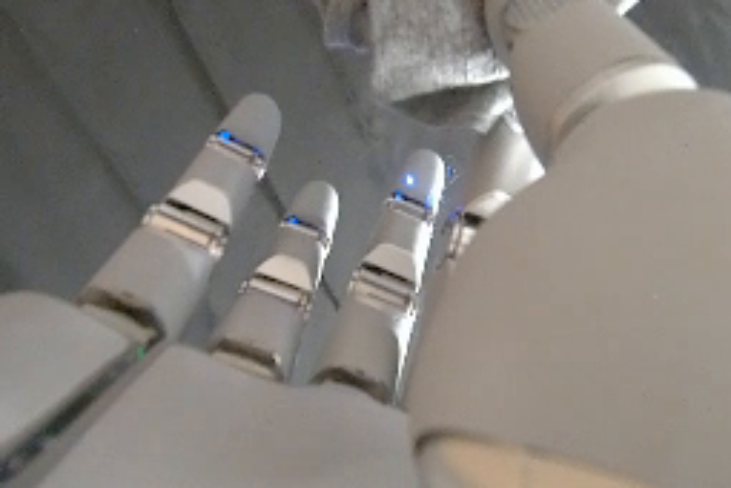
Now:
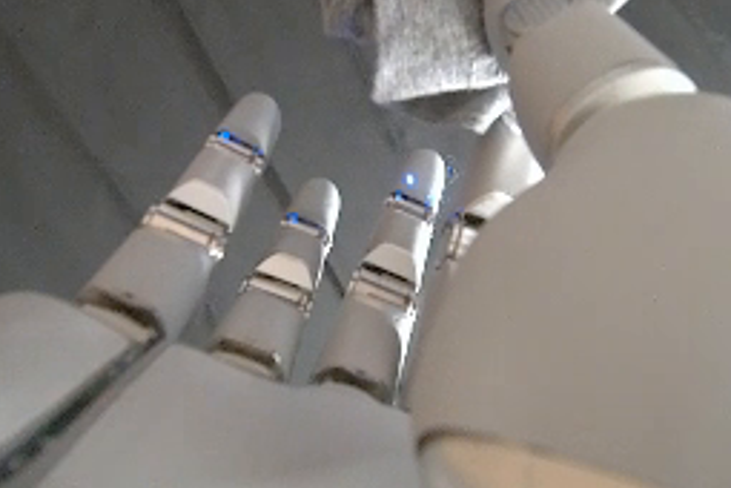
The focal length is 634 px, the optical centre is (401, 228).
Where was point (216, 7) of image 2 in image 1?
[202, 2]
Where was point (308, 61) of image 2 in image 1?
[284, 53]
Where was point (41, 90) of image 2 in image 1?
[44, 72]
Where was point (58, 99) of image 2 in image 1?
[59, 80]
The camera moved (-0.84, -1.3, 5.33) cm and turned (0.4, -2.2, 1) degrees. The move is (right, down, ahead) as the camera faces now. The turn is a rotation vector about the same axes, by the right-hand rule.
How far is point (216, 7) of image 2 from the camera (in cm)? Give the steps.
In image 1: (202, 2)
Lens distortion: small, but non-square pixels can throw off triangulation
Estimated depth ≈ 42.4 cm
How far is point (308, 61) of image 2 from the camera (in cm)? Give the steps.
In image 1: (284, 53)
Lens distortion: small, but non-square pixels can throw off triangulation
Estimated depth ≈ 45.7 cm
